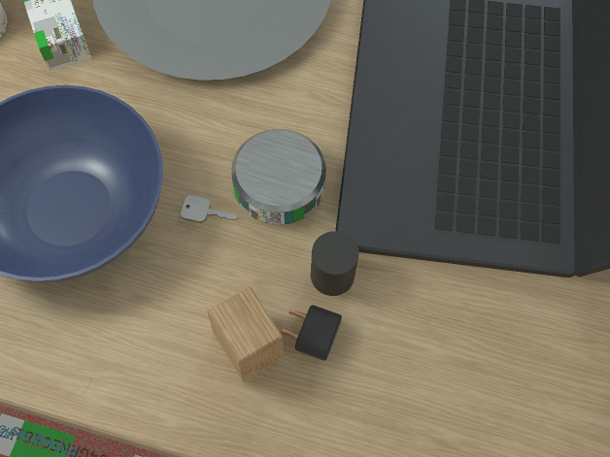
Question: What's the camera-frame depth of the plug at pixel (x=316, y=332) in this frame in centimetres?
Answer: 67.6 centimetres.

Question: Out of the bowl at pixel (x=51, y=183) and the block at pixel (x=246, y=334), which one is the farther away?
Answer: My answer is the bowl.

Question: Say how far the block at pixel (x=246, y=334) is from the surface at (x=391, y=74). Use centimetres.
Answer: Roughly 31.4 centimetres in a straight line.

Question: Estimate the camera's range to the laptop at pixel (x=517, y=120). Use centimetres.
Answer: Somewhere near 77.6 centimetres.

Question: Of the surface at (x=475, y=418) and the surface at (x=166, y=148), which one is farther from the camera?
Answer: The surface at (x=166, y=148) sits farther back.

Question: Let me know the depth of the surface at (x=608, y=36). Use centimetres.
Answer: Depth: 77.8 centimetres.

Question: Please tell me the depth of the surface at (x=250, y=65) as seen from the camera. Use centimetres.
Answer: Estimated at 79.5 centimetres.

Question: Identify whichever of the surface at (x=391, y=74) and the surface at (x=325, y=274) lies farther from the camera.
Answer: That would be the surface at (x=391, y=74).

